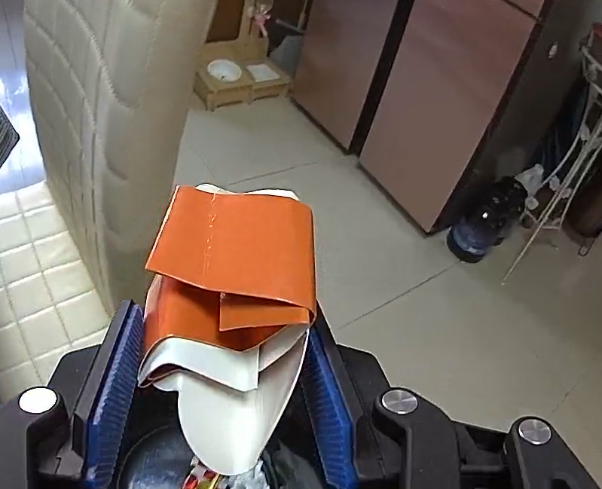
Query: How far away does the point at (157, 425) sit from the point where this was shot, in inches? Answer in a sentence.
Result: From the viewpoint of this photo, the point at (157, 425) is 19.6 in away.
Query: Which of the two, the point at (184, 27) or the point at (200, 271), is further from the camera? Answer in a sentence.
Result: Between the point at (184, 27) and the point at (200, 271), the object deeper in the scene is the point at (184, 27).
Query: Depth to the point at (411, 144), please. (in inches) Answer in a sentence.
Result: Along the camera's viewing axis, the point at (411, 144) is 56.7 in out.
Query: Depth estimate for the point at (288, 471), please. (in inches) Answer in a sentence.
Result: The point at (288, 471) has a depth from the camera of 18.5 in.
